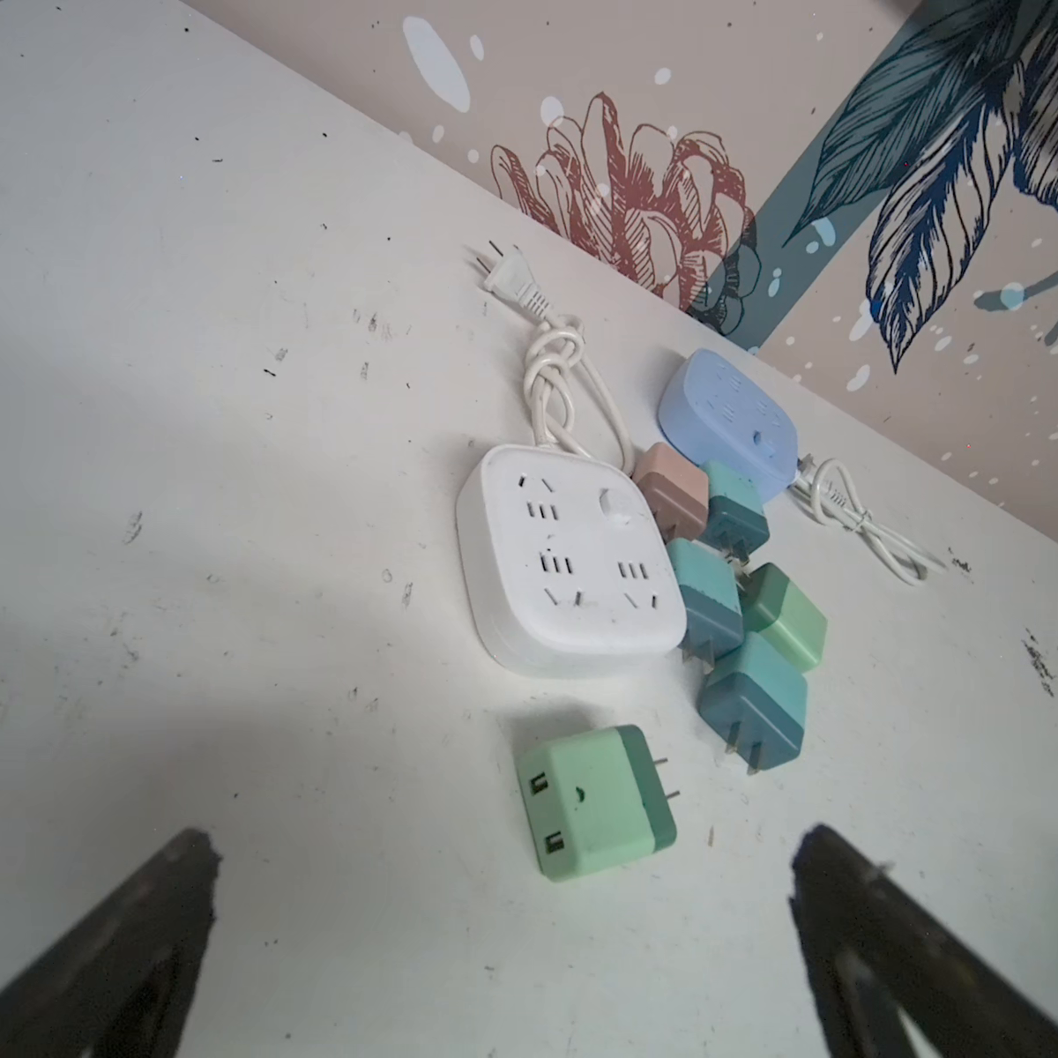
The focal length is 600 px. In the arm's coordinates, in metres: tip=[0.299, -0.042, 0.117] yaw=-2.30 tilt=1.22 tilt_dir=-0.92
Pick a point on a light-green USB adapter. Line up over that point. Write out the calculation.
Light-green USB adapter: pixel (583, 800)
Going straight down, the gripper lands at: (316, 946)
Gap right in the picture ≈ 0.075 m
Gap up in the picture ≈ 0.039 m
Picture right, in the arm's axes = (cos(yaw), sin(yaw)) = (cos(-2.30), sin(-2.30)) = (-0.666, -0.746)
Picture up, in the arm's axes = (-sin(yaw), cos(yaw)) = (0.746, -0.666)
Move = gap right × picture right + gap up × picture up = 0.075 × (-0.666, -0.746) + 0.039 × (0.746, -0.666) = (-0.021, -0.082) m
Goal = tip + move = (0.299, -0.042) + (-0.021, -0.082) = (0.278, -0.124) m
Length of the move = √((-0.021)² + (-0.082)²) = 0.085 m
Lined up already (within 0.02 m)? 0.085 ≥ 0.02, so no
